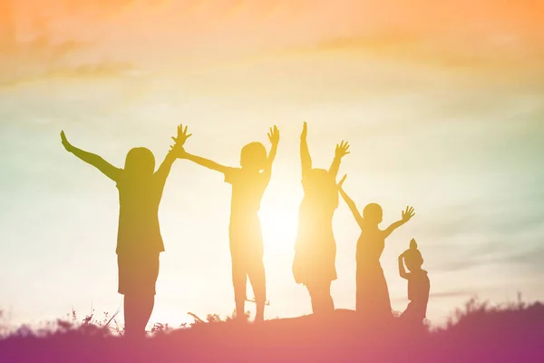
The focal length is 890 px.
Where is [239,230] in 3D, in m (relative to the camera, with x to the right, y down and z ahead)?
(-0.63, 0.96, 17.53)

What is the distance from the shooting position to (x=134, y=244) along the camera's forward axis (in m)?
16.8

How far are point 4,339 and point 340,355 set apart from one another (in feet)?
19.8

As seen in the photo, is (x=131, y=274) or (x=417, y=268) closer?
(x=131, y=274)

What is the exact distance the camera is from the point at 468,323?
58.4 feet

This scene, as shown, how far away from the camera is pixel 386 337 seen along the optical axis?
1741 centimetres

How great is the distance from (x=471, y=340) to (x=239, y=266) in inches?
182

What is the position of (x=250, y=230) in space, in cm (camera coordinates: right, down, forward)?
(-42, 96, 1758)

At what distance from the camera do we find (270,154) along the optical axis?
58.9ft

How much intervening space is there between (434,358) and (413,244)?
16.6 ft

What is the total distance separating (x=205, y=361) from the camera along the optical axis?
49.8 feet

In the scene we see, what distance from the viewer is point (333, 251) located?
18.5 m

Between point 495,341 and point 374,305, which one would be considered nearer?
point 495,341

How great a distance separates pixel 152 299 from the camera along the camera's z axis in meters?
16.8

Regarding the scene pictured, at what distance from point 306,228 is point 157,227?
10.6 ft

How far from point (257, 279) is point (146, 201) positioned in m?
2.68

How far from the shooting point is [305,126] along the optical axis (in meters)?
18.6

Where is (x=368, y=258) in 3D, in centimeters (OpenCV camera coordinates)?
(214, 169, 1966)

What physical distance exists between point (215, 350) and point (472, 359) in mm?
4523

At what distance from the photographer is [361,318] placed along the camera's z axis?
63.4 ft

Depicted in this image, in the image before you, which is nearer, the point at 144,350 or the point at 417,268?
the point at 144,350
